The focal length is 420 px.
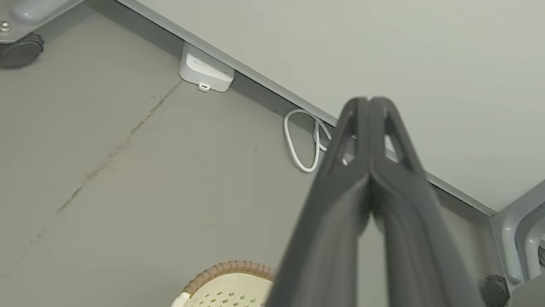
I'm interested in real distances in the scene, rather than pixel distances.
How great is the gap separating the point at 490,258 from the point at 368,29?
61.1 cm

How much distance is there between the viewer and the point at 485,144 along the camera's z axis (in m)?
0.764

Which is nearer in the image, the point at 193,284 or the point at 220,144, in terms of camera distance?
the point at 193,284

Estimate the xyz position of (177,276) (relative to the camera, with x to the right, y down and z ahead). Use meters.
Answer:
(-0.115, 0.155, 0.610)

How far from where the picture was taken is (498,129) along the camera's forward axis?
73.1 cm

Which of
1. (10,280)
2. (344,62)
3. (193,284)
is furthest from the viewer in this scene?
(344,62)

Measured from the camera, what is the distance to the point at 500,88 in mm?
669

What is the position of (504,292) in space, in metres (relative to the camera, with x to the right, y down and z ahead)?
(0.459, 0.285, 0.797)

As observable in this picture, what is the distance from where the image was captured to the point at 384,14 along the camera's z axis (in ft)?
2.097

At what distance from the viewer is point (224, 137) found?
2.541 ft

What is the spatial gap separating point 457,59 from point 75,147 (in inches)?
23.43

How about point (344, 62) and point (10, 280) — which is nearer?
point (10, 280)

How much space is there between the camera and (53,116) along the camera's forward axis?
2.173 feet

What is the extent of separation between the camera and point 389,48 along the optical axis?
67.9 cm

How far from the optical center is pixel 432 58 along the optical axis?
0.667 meters

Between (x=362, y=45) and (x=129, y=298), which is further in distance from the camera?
(x=362, y=45)

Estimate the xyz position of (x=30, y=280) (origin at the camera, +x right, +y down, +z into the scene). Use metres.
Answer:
(-0.255, 0.132, 0.542)

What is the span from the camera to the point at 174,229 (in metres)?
0.643

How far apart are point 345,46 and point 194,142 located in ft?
0.977

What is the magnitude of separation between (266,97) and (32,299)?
49.5 cm

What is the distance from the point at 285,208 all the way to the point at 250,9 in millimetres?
343

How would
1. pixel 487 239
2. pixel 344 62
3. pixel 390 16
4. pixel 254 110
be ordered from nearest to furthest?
pixel 390 16 < pixel 344 62 < pixel 254 110 < pixel 487 239

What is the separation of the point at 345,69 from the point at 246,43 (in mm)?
182
